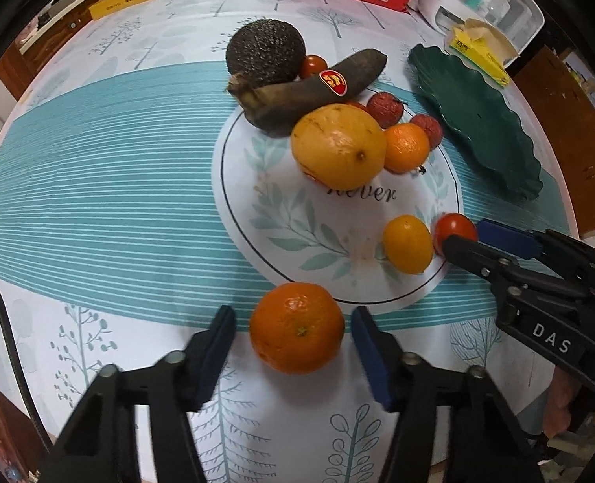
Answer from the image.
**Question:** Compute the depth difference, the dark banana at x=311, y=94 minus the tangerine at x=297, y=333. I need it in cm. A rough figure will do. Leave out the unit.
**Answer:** 4

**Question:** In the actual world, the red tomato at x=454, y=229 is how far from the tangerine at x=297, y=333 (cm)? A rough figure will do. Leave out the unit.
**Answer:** 12

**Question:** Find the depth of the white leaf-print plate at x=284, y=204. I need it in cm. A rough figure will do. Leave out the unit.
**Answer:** 15

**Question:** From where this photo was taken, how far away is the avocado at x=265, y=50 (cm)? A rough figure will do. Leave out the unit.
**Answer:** 12

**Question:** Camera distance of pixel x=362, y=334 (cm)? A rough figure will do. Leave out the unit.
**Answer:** 10

